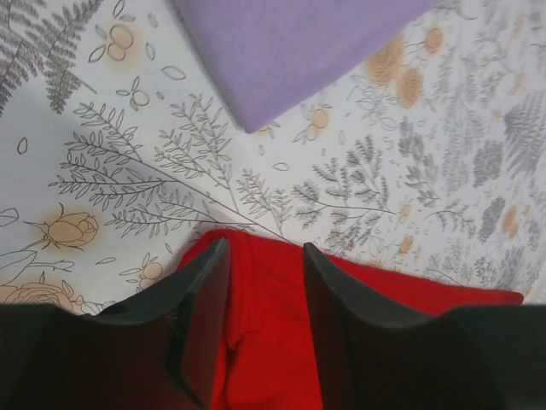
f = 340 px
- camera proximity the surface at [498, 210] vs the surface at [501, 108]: the surface at [501, 108]
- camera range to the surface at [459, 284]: 16.4 in
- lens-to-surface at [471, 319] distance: 1.3 in
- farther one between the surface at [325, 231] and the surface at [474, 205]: the surface at [474, 205]
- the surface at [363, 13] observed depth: 6.8 in
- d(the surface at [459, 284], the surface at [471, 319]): 17.8 in
